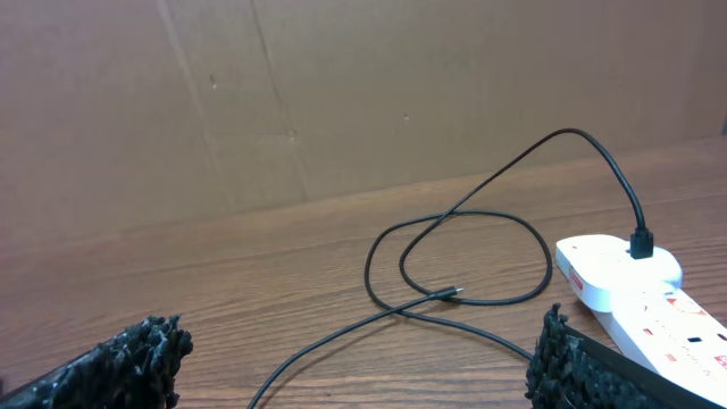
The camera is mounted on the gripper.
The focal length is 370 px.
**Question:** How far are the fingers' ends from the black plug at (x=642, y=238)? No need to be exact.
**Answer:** 28 cm

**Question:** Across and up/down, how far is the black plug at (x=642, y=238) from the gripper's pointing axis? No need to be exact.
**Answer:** 21 cm right, 7 cm down

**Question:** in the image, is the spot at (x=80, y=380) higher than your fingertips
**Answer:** no

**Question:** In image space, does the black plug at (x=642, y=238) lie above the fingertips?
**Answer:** yes

